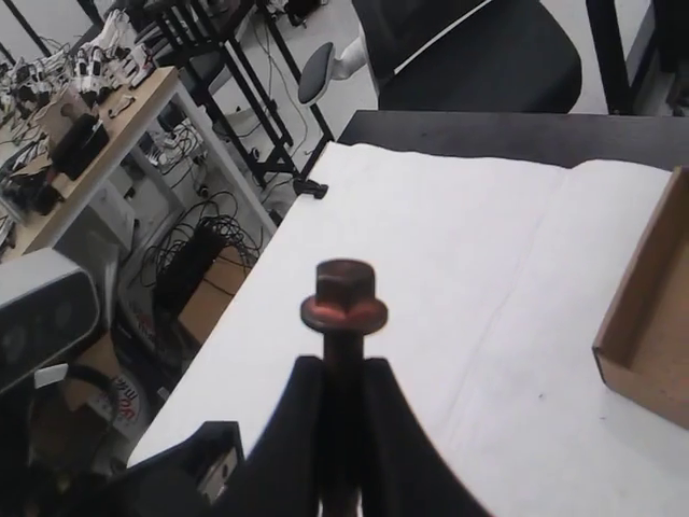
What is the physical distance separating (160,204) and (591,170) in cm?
115.2

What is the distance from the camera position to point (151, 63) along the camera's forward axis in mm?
1327

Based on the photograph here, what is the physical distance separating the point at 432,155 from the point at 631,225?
242 millimetres

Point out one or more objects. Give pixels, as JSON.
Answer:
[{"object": "black office chair", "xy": [474, 55]}]

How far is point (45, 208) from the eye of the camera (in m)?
0.948

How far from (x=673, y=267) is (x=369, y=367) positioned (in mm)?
368

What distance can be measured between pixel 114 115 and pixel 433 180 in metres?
0.835

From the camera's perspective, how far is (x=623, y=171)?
1.551 feet

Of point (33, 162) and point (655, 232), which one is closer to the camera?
point (655, 232)

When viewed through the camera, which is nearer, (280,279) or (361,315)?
(361,315)

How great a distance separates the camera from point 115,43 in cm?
128.5

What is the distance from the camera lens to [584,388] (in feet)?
1.257

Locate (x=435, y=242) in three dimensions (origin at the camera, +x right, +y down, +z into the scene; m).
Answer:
(0.084, 0.008, 0.530)

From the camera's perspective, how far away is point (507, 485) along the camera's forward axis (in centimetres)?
36.9

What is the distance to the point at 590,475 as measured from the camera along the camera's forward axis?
350 millimetres

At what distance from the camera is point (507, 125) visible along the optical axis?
58.9 centimetres

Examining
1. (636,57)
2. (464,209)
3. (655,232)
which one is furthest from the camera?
(636,57)

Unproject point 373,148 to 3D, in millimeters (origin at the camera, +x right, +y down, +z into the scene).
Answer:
(29, -104, 660)
